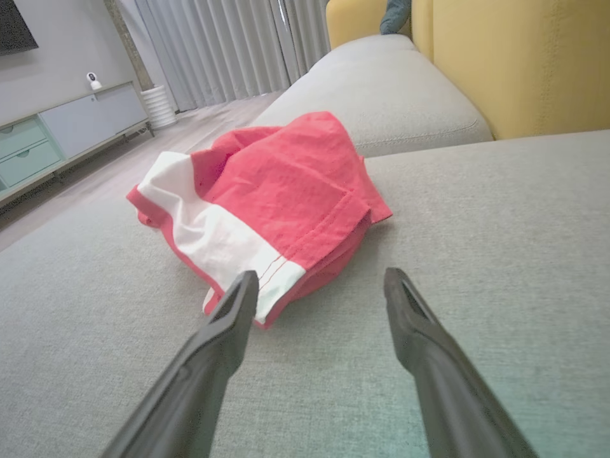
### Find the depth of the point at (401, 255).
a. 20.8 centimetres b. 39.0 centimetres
a

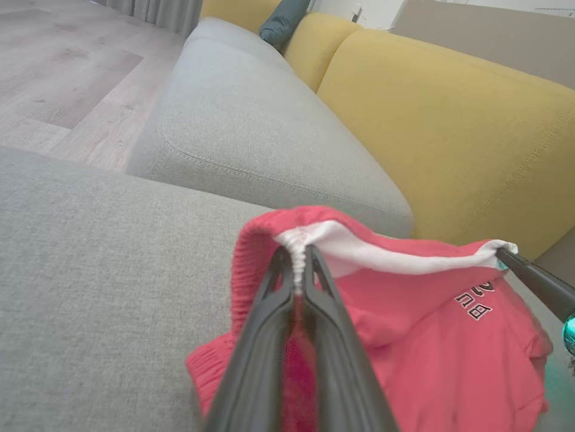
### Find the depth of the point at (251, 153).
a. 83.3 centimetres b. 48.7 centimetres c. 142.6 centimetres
b

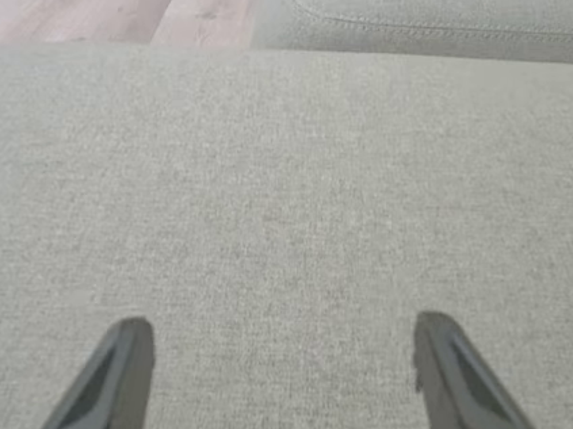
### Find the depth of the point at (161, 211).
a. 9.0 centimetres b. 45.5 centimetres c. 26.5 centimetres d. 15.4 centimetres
c

